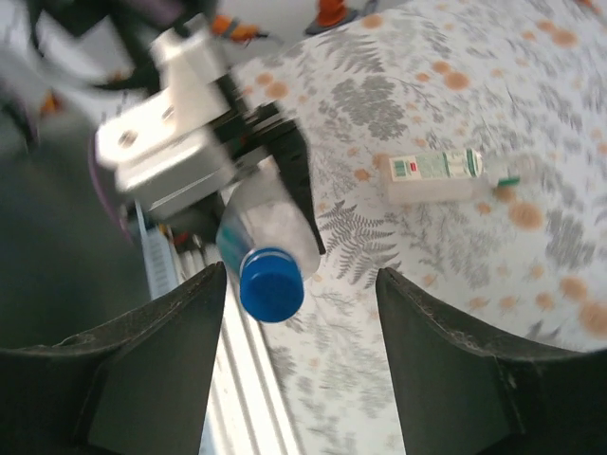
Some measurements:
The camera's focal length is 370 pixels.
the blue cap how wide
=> 2.9 cm
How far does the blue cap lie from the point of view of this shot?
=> 17.1 cm
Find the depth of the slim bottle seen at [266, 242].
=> 19.7 cm
